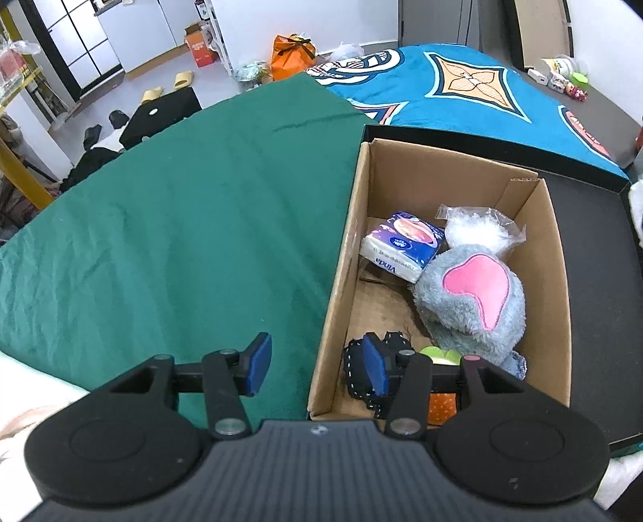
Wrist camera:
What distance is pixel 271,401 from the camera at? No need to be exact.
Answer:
I'd estimate 22 centimeters.
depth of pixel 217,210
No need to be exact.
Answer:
32 centimeters.
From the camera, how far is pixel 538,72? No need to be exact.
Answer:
It's roughly 43 centimeters from the lens.
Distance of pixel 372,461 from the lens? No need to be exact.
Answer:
I'd say 5 centimeters.
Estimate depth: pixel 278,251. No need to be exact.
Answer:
Somewhere near 28 centimeters.
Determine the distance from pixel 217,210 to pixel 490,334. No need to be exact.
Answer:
Just about 29 centimeters.
